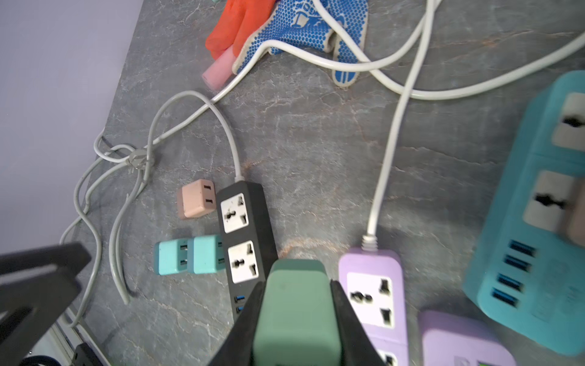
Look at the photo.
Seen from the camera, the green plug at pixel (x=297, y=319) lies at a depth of 0.066 meters.
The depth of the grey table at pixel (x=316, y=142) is 0.234 meters.
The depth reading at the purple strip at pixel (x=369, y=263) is 0.167 meters.
